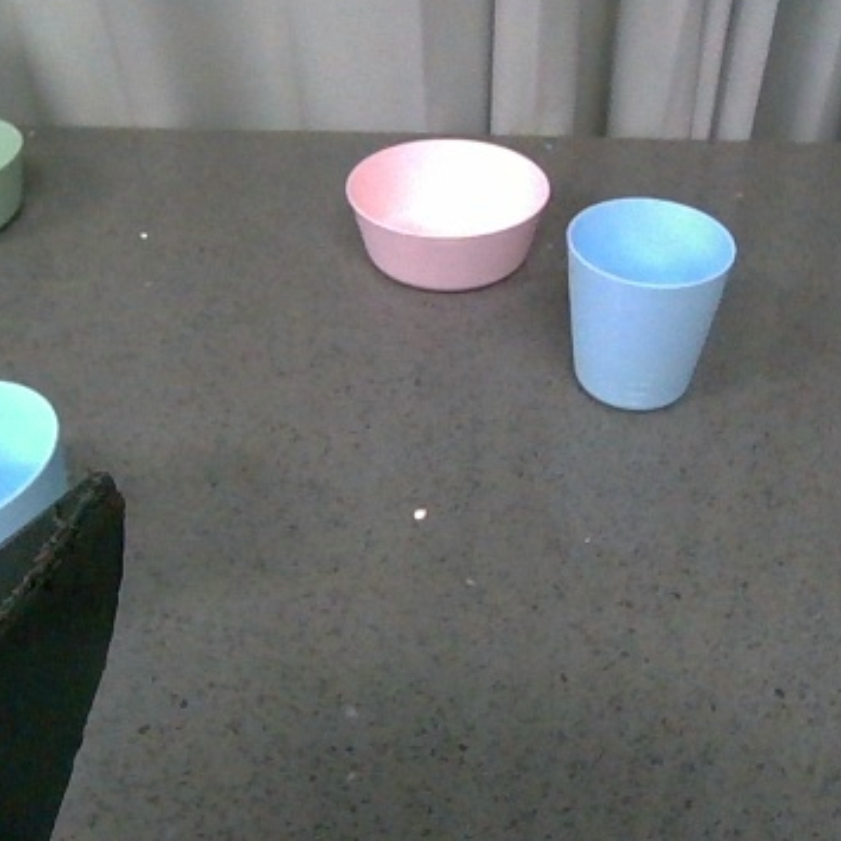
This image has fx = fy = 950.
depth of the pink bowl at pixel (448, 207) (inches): 24.6
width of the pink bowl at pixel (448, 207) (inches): 4.4
